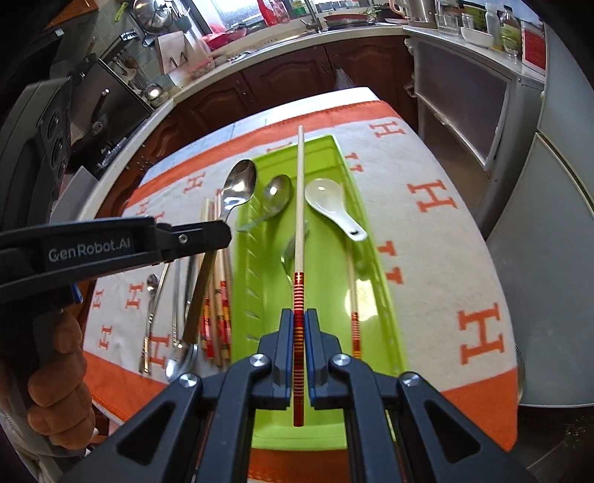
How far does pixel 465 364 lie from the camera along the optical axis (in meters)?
0.129

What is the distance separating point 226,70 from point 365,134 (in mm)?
814

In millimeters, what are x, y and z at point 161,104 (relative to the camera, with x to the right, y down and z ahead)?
(-696, -776, 812)

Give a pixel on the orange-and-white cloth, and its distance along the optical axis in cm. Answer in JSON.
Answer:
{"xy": [445, 260], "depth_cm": 17.6}

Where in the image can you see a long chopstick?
[299, 204]

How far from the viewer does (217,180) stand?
35.5 cm

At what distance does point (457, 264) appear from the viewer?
0.170m

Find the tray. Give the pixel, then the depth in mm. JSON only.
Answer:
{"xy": [327, 305], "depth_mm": 192}

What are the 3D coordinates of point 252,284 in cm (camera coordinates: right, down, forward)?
(-4.1, 2.5, 20.2)

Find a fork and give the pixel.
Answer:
(289, 252)

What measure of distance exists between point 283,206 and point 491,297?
9.43 inches

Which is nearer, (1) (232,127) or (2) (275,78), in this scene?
(1) (232,127)

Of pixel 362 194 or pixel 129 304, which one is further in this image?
pixel 129 304

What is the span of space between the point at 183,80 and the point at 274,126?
1037 mm

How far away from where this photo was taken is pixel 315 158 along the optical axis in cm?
26.6

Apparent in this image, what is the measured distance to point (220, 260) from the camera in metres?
0.255

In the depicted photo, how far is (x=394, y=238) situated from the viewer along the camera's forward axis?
0.205 m

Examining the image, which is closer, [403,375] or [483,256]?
[403,375]

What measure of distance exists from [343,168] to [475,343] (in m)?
0.207

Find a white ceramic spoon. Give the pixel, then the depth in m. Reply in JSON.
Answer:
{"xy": [333, 204], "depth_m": 0.229}

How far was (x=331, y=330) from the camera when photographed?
180mm

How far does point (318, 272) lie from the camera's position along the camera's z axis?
0.211m
